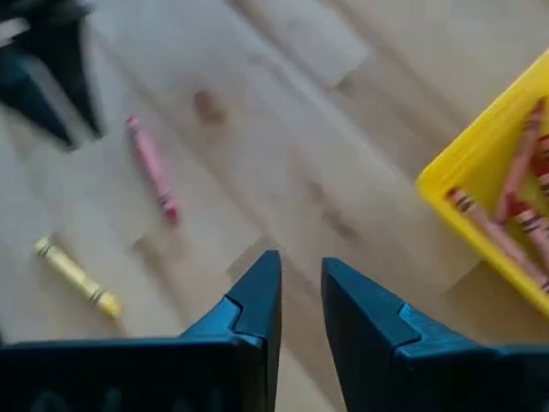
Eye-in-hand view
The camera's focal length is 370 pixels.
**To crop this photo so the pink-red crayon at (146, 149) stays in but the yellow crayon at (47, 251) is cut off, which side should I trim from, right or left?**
left

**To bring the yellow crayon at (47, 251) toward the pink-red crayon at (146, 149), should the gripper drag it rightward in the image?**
yes

